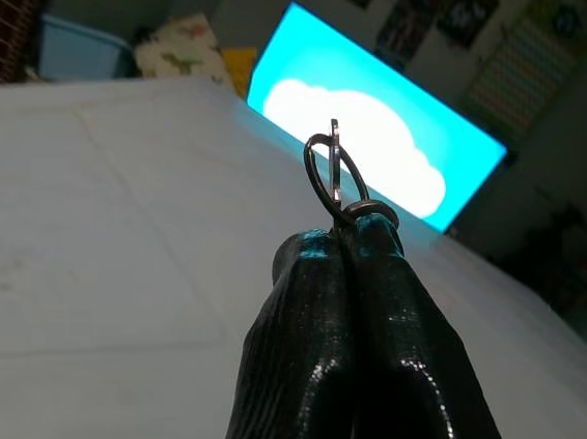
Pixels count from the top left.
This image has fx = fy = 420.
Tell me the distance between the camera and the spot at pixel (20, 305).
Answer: 0.146 meters
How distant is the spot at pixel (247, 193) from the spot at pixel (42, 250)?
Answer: 0.207 meters
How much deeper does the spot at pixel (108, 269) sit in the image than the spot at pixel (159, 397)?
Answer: 0.041 meters
